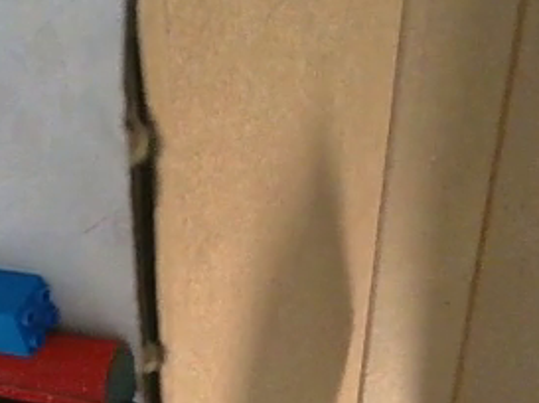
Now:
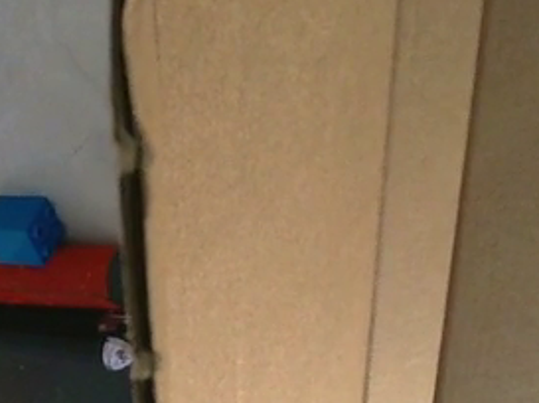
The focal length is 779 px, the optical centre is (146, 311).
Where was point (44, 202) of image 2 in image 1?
[38, 282]
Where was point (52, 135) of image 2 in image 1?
[61, 207]
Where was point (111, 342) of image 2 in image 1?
out of view
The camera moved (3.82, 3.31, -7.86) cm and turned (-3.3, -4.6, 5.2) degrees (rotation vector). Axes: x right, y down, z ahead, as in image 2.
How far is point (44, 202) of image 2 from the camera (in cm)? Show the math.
Match in image 1: (38, 282)
Lens distortion: small
Corrected for the turn = (38, 282) rotated by (3.3, 4.6, -5.2) degrees = (97, 244)
Parallax in x = 97 - 44 = 53 px
Pixels from centre = 97 - 146 = -49 px
Depth = (focal length × move right - pixels from centre × move ahead) / parallax = (779 × 3.82 - (-49) × (-7.86)) / 53 = (2975.78 - 385.14) / 53 = 2590.64 / 53 = 48.9 cm
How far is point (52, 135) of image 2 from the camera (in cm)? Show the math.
Match in image 1: (61, 207)
Lens distortion: small
Corrected for the turn = (61, 207) rotated by (3.3, 4.6, -5.2) degrees = (112, 167)
Parallax in x = 112 - 52 = 60 px
Pixels from centre = 112 - 146 = -34 px
Depth = (focal length × move right - pixels from centre × move ahead) / parallax = (779 × 3.82 - (-34) × (-7.86)) / 60 = (2975.78 - 267.24) / 60 = 2708.54 / 60 = 45.1 cm
